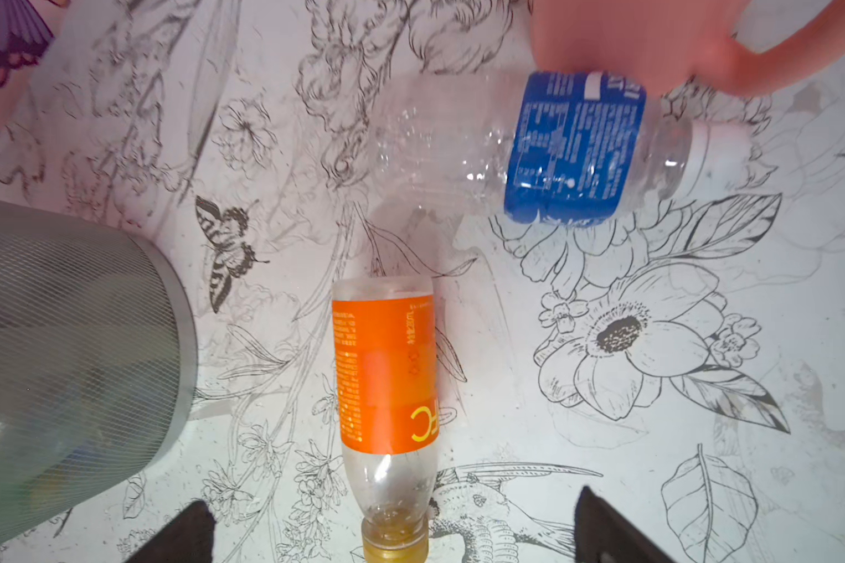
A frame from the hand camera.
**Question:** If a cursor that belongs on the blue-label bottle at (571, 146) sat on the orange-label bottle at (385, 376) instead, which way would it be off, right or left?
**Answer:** Left

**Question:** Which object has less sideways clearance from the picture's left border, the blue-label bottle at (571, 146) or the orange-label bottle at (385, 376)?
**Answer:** The orange-label bottle

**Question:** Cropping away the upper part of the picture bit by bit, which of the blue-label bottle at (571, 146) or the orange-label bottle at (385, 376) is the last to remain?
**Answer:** The orange-label bottle

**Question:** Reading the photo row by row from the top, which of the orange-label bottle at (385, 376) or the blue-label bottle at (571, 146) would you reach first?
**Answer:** The blue-label bottle

